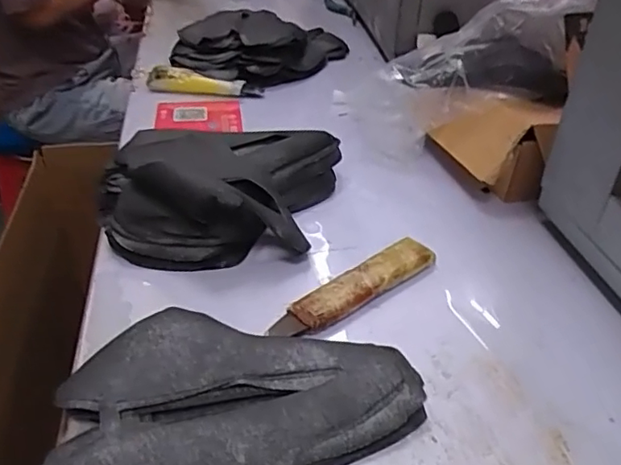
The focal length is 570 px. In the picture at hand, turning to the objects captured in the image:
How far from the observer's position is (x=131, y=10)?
189.5 centimetres

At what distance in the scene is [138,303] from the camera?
0.517 meters

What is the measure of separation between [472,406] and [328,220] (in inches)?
11.10

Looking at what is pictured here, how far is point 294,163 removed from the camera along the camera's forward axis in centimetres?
62.8

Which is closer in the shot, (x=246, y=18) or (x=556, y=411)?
(x=556, y=411)

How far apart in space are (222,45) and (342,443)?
0.674 m

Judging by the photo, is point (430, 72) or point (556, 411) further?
point (430, 72)

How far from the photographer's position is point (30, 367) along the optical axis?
1400mm

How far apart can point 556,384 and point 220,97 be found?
2.034ft

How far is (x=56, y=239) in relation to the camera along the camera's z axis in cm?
139.6

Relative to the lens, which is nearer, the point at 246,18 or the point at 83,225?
the point at 246,18

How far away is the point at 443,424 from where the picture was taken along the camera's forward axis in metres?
0.424

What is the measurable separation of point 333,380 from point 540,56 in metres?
0.466

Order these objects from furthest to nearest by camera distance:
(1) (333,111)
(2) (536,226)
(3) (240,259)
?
(1) (333,111), (2) (536,226), (3) (240,259)

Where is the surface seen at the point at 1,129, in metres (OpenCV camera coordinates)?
(-0.749, -0.251, 1.354)

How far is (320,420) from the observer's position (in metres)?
0.395

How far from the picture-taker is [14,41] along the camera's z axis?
4.058 ft

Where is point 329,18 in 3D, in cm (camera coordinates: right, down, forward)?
(4.1, -46.7, 125.1)

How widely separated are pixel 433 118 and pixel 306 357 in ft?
1.280

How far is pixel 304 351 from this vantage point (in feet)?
1.459

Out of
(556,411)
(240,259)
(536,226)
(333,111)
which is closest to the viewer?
(556,411)

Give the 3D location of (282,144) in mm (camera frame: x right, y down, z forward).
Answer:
(-33, -102, 660)

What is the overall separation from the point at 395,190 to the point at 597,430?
367 mm
